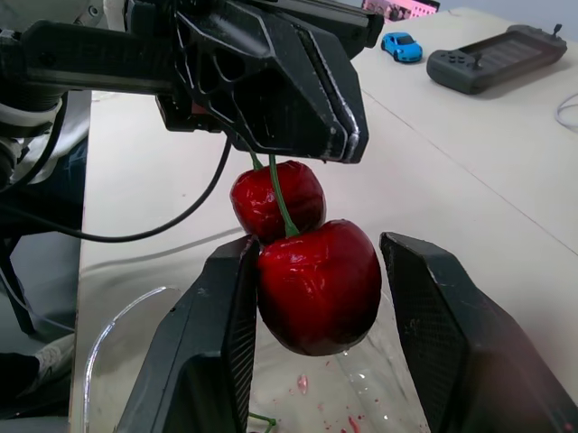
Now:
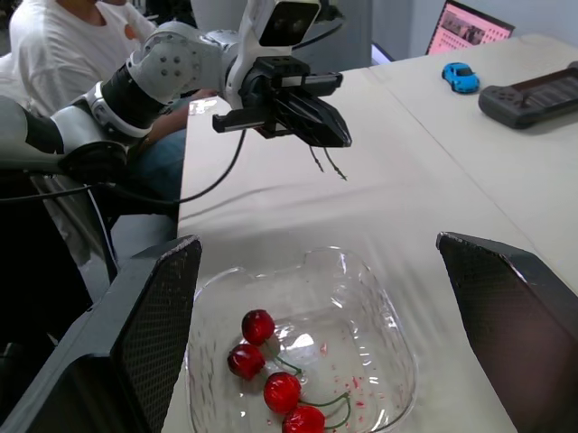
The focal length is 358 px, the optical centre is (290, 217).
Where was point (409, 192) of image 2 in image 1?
[373, 169]
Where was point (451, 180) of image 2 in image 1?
[416, 152]
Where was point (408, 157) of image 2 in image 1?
hidden
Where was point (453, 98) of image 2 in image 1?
[398, 69]
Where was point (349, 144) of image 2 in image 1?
moved
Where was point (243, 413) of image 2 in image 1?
out of view
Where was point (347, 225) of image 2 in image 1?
hidden
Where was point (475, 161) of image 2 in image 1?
[437, 130]
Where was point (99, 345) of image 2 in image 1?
on the gripper
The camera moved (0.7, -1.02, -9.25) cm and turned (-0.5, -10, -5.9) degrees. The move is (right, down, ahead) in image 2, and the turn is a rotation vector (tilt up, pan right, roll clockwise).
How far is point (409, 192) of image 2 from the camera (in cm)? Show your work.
Match in image 1: (373, 169)
Lens distortion: small
Without the rotation = (373, 169) rotated by (0.5, 10, 5.9) degrees = (447, 176)
Parallax in x = 447 − 409 = 38 px
Pixels from centre = 447 − 290 = 157 px
Depth = (focal length × move right − pixels from centre × move ahead) / parallax = (358 × 0.7 − 157 × (-9.25)) / 38 = (250.6 − (-1452.25)) / 38 = 1702.85 / 38 = 44.8 cm
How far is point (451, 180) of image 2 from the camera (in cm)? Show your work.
Match in image 1: (416, 152)
Lens distortion: small
Without the rotation = (416, 152) rotated by (0.5, 10, 5.9) degrees = (499, 161)
Parallax in x = 499 − 451 = 48 px
Pixels from centre = 499 − 290 = 209 px
Depth = (focal length × move right − pixels from centre × move ahead) / parallax = (358 × 0.7 − 209 × (-9.25)) / 48 = (250.6 − (-1933.25)) / 48 = 2183.85 / 48 = 45.5 cm
